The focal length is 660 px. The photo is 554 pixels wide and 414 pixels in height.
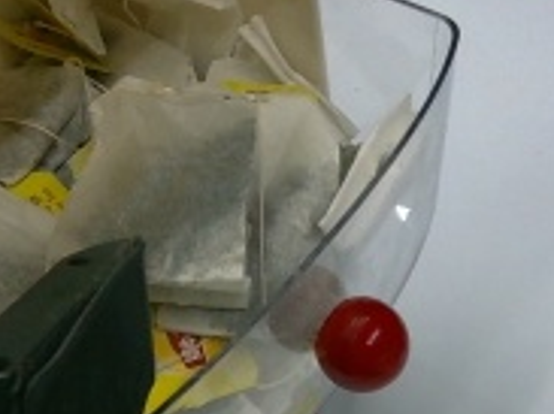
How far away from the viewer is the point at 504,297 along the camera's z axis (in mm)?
272

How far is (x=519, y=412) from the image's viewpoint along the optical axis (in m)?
0.237

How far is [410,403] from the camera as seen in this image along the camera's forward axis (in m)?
0.248

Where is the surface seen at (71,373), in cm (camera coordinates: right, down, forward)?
(-2.3, 1.9, 7.5)

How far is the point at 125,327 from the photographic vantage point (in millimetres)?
89

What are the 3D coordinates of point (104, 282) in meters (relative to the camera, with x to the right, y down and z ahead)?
(-0.022, 0.010, 0.085)

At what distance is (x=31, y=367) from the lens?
0.068m

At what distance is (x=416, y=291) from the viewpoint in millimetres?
281

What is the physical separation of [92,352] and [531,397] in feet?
0.679

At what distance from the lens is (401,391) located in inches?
9.91

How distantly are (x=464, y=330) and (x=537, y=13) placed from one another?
0.238m

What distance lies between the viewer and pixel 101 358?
8.2cm

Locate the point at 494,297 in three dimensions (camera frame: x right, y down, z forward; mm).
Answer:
(94, 39, 273)

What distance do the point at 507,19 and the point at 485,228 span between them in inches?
6.77

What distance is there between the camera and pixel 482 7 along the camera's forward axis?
416 millimetres
